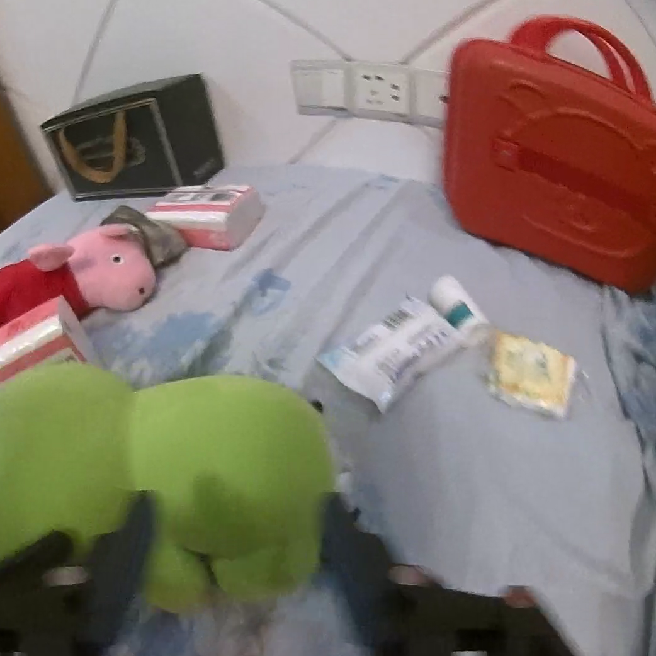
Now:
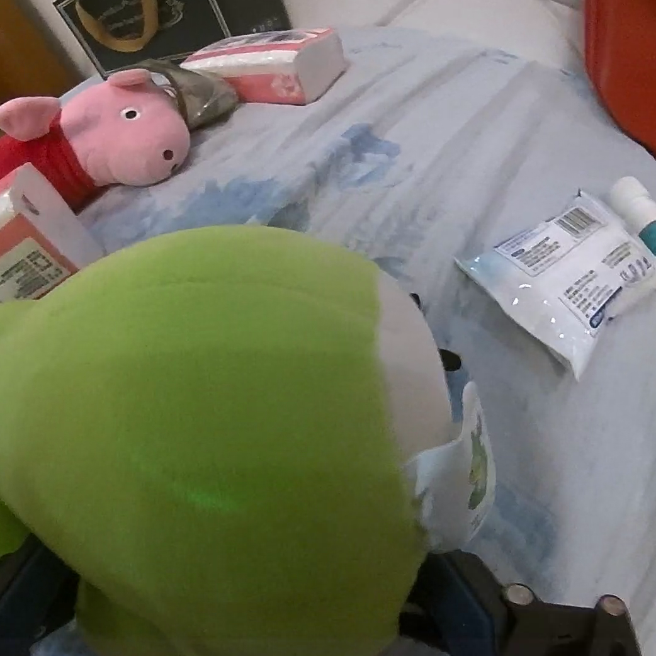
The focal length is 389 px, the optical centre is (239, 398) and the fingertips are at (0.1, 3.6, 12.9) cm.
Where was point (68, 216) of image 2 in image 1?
[82, 332]
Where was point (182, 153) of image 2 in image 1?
[150, 289]
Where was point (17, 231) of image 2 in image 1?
[61, 343]
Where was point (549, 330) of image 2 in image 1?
[366, 389]
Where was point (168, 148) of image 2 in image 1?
[141, 286]
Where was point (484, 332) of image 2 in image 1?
[331, 395]
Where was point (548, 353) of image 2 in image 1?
[369, 401]
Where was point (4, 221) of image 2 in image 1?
[53, 336]
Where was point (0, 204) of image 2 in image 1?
[51, 325]
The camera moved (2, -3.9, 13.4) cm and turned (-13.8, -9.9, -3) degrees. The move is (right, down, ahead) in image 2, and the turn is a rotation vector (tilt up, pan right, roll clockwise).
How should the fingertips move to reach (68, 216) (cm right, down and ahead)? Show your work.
Same point in image 1: (82, 332)
Lens distortion: too large to triangulate
Depth by eye ~ 21.4 cm
Right of the camera ~ -11.0 cm
Down from the camera ~ -11.7 cm
From the fingertips = (right, down, depth) - fingertips = (-11.0, -11.7, 21.4) - (0.1, 3.6, 12.9) = (-11.1, -15.3, 8.5) cm
Between the fingers? no
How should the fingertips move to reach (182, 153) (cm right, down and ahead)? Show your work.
Same point in image 1: (150, 289)
Lens distortion: too large to triangulate
Depth by eye ~ 24.1 cm
Right of the camera ~ -4.1 cm
Down from the camera ~ -17.8 cm
From the fingertips = (right, down, depth) - fingertips = (-4.1, -17.8, 24.1) - (0.1, 3.6, 12.9) = (-4.2, -21.4, 11.2) cm
Between the fingers? no
